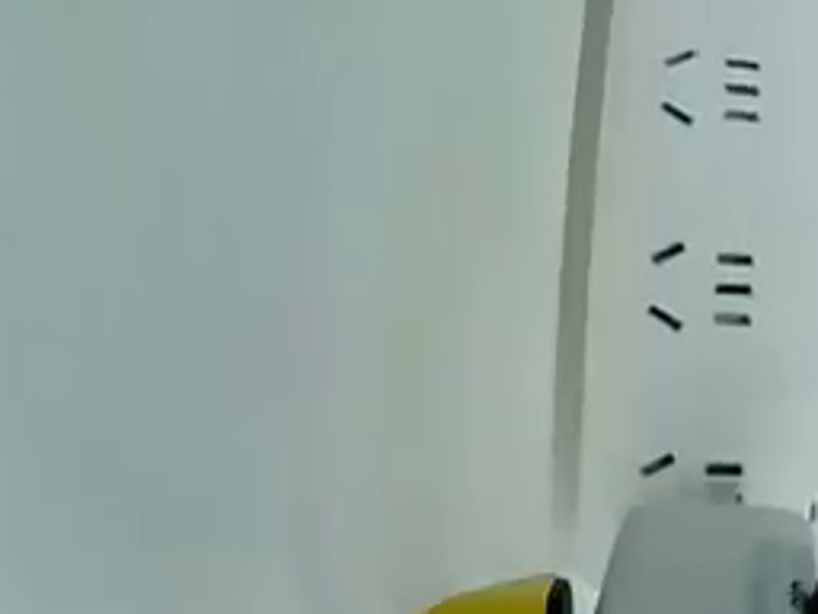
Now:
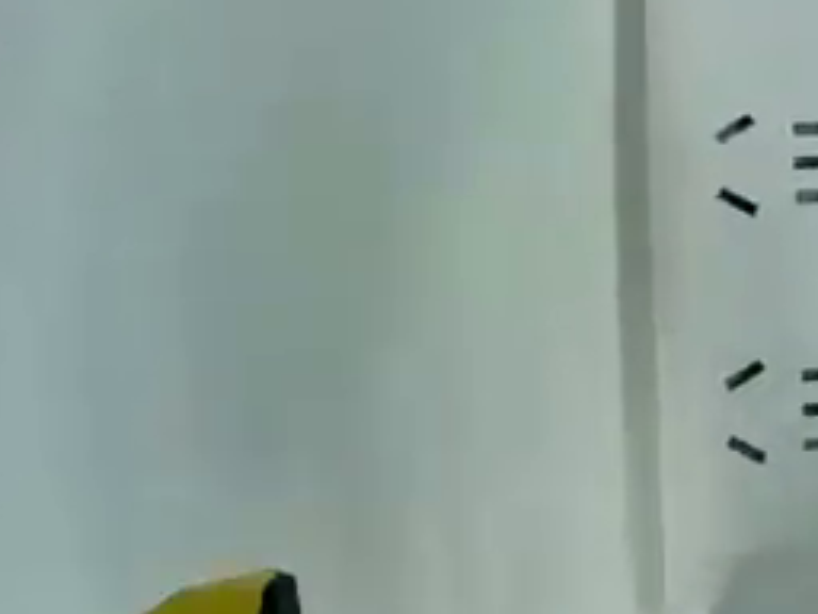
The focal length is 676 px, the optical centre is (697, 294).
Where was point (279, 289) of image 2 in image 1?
[268, 162]
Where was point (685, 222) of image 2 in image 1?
[630, 124]
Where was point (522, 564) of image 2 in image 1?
[453, 433]
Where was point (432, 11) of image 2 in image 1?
out of view
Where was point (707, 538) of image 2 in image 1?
[626, 398]
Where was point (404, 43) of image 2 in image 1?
out of view
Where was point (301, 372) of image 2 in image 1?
[277, 237]
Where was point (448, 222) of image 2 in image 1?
[427, 119]
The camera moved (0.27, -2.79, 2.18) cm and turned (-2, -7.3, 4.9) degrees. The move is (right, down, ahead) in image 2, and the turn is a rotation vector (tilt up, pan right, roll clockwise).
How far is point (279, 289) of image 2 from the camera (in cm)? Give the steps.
Match in image 1: (268, 162)
Lens distortion: too large to triangulate
Depth by eye ≈ 12.7 cm
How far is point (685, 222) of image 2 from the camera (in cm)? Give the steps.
Match in image 1: (630, 124)
Lens distortion: small
With the camera's turn undone = (630, 124) rotated by (2, 7.3, -4.9) degrees = (701, 102)
Disparity in y = 102 - 222 = -120 px
Pixels from centre = 102 - 294 = -192 px
Depth = (focal length × move down - pixels from centre × move ahead) / disparity = (676 × (-2.79) - (-192) × 2.18) / (-120) = (-1886.04 - (-418.56)) / (-120) = -1467.48 / (-120) = 12.2 cm
